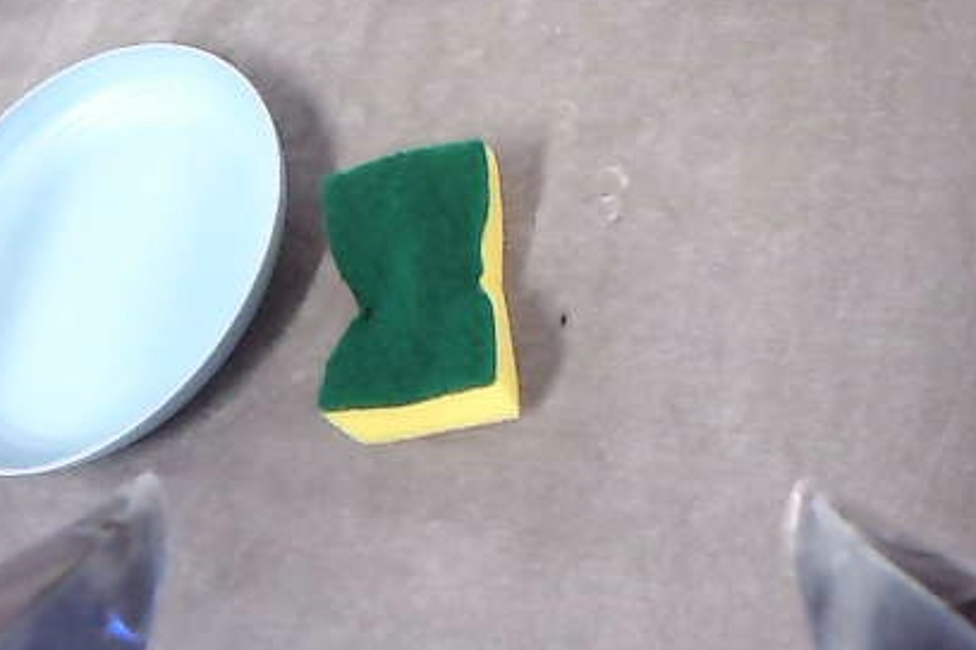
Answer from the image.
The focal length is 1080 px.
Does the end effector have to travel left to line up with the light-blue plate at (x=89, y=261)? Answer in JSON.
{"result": true}
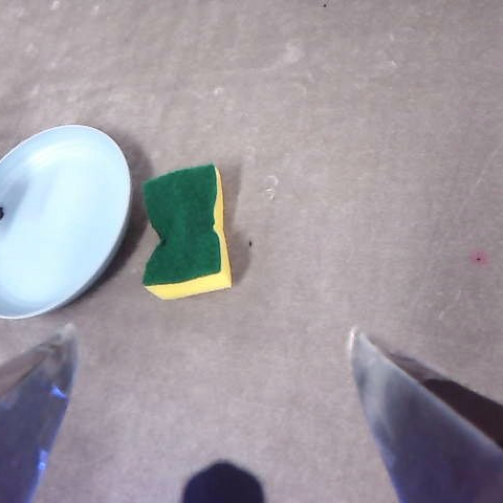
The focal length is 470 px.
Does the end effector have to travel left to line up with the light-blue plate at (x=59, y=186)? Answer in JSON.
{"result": true}
